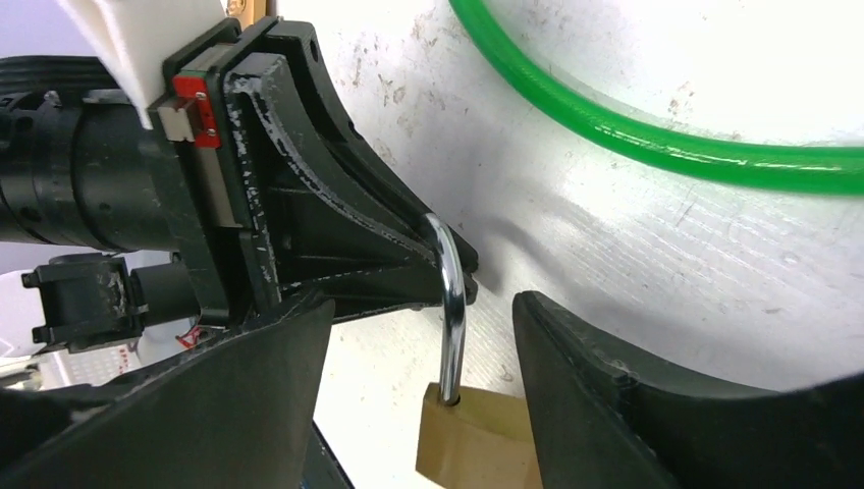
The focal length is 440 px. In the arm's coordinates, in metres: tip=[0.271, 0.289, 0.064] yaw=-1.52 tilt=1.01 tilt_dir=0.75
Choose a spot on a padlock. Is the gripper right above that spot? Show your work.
Padlock: at (475, 443)
Where the gripper would land: (516, 271)
Offset right in the picture: about 0.016 m (as if seen from straight overhead; perspective puts the point's pixel left of the landing spot)
Offset up in the picture: about -0.050 m
Picture right, in the arm's axes = (cos(yaw), sin(yaw)) = (cos(-1.52), sin(-1.52)) = (0.051, -0.999)
Picture up, in the arm's axes = (-sin(yaw), cos(yaw)) = (0.999, 0.051)
Move = offset right * picture right + offset up * picture up = 0.016 * (0.051, -0.999) + (-0.050) * (0.999, 0.051) = (-0.049, -0.019) m
New position = tip + move = (0.271, 0.289) + (-0.049, -0.019) = (0.222, 0.270) m
Length of the move = sqrt((-0.049)^2 + (-0.019)^2) = 0.053 m
Lined up (within 0.02 m)? 0.053 >= 0.02, so no
